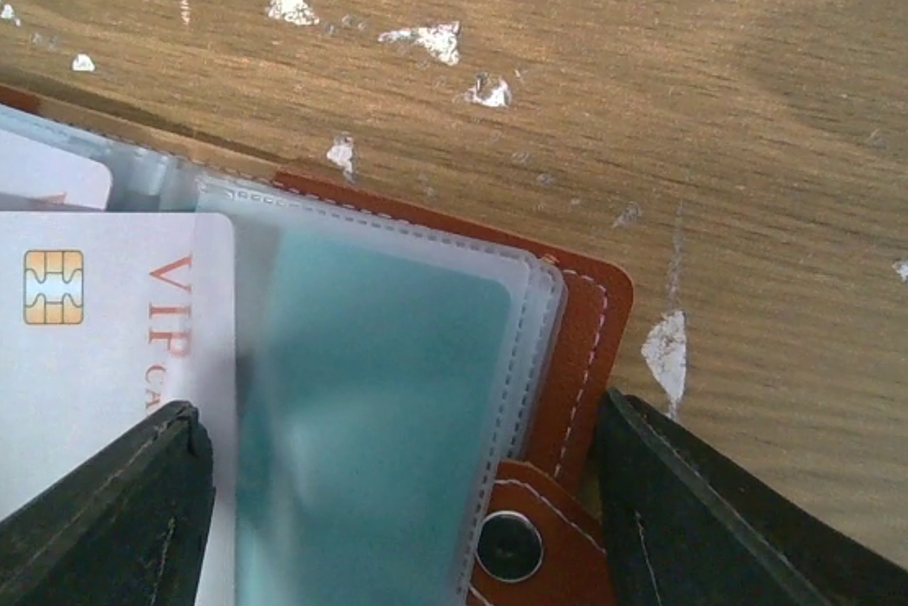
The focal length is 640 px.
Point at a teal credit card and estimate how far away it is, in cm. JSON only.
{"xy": [373, 366], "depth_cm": 9.4}
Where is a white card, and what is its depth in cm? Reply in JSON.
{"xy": [35, 333], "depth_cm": 9.6}
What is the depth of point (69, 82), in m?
0.11
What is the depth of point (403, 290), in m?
0.09
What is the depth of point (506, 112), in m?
0.10
